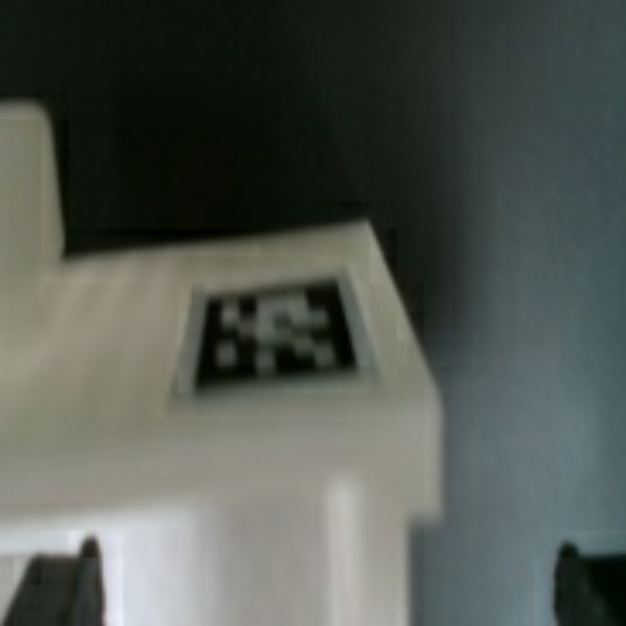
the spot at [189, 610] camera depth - 4 inches
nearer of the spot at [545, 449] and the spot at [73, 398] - the spot at [73, 398]
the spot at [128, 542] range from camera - 4 inches
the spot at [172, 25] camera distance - 4 inches
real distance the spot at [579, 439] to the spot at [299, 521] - 2 inches
